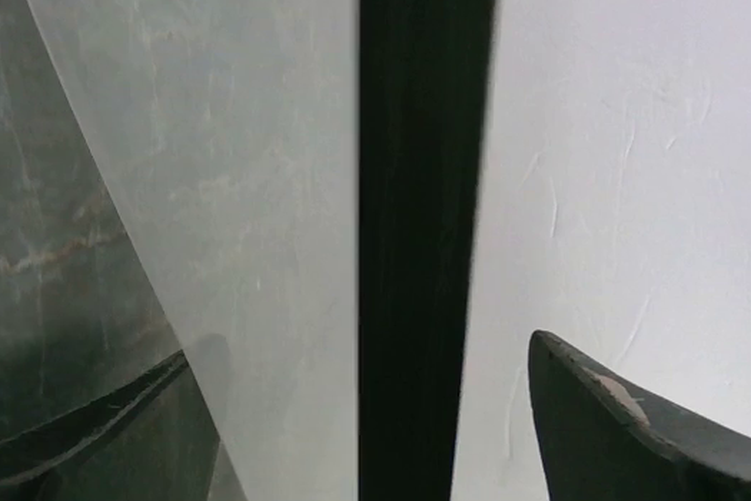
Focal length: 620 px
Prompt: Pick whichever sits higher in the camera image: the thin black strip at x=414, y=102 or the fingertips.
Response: In the camera image, the thin black strip at x=414, y=102 appears higher than the fingertips.

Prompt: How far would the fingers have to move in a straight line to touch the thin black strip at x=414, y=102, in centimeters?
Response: From the fingertips, the distance to the thin black strip at x=414, y=102 comes to 8.3 cm.

